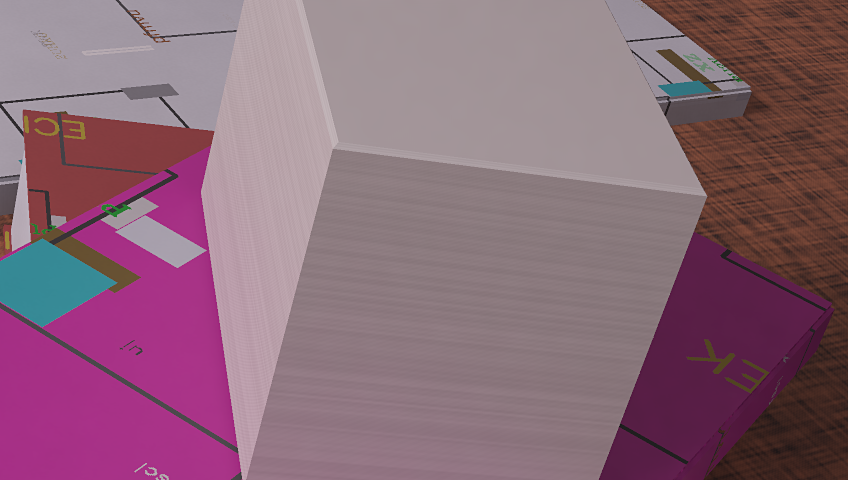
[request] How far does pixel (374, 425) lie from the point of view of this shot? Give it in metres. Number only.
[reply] 0.322
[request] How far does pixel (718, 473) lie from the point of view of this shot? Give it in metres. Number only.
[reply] 0.439
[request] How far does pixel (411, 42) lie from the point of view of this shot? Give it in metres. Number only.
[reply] 0.324
